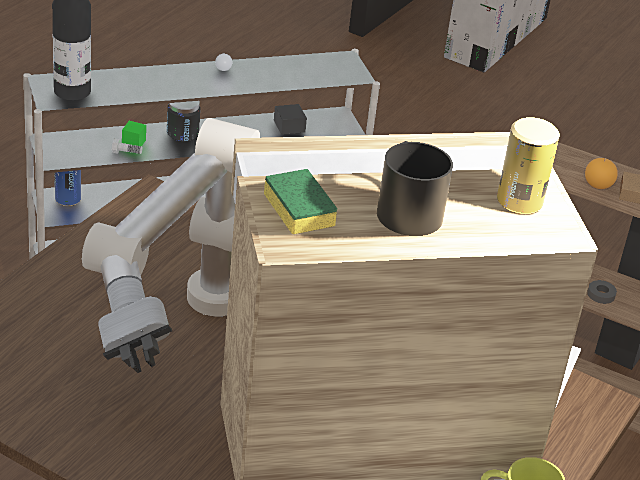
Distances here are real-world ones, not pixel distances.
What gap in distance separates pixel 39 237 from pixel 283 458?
1.662m

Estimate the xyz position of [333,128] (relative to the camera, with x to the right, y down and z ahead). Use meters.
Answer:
(0.035, -0.291, 3.728)

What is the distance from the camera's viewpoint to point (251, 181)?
1983mm

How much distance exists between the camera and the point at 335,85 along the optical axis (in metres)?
3.570

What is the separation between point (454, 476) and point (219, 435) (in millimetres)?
365

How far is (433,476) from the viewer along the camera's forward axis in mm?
2146

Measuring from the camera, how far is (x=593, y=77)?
5.138 m

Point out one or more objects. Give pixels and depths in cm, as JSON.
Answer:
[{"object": "sponge", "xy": [300, 201], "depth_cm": 190.3}]

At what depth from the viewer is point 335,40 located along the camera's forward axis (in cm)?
517.4

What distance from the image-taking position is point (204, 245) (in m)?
2.369

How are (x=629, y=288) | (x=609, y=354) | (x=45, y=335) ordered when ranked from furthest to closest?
(x=609, y=354), (x=629, y=288), (x=45, y=335)

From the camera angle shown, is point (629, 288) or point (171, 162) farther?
point (171, 162)

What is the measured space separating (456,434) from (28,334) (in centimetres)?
73.2

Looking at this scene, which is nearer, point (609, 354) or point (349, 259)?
point (349, 259)

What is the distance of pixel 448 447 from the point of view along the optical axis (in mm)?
2112

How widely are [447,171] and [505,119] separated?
117.38 inches

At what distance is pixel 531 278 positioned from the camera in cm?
193.6

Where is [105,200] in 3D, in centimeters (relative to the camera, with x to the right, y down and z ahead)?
(-55.1, -10.2, 366.7)
